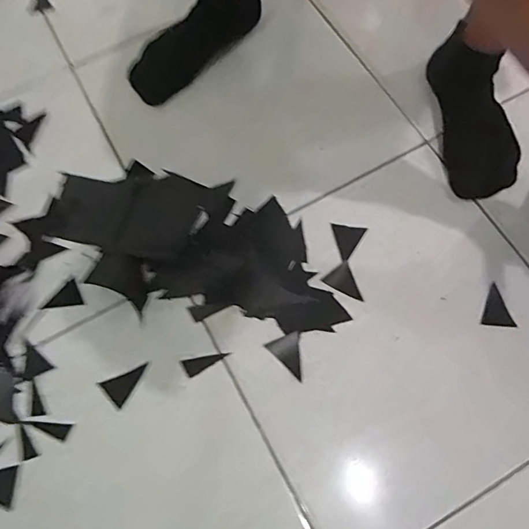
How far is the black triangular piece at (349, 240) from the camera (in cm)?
59.2
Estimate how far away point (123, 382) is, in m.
0.535
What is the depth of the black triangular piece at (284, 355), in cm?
53.9
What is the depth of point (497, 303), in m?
0.555
